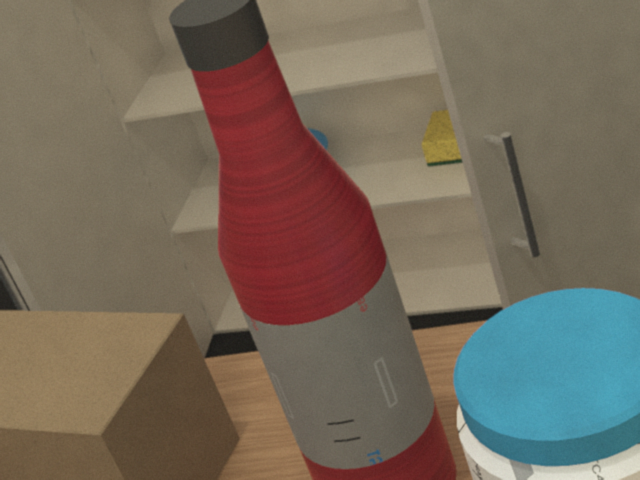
Operator: At what distance from the camera does the bottle @ <309, 265> appear, in centimeters? Format: JSON
Robot: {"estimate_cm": 45.2}
Operator: Say whether the spot at <544, 357> is located less than 60 centimetres from the camera that shot this. Format: JSON
Robot: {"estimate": true}
Operator: Which one is more distant from the lens: the spot at <513, 438> or the spot at <15, 127>? Format: JSON
Robot: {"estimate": "spot at <15, 127>"}
Operator: Any idea how far the spot at <152, 302> is from the bottle @ <309, 265>, in centimeters? Format: JSON
Robot: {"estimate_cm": 141.3}
Operator: Tell me the distance from the viewpoint to the spot at <309, 423>. Use centimeters. Format: JSON
Robot: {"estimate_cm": 49.8}
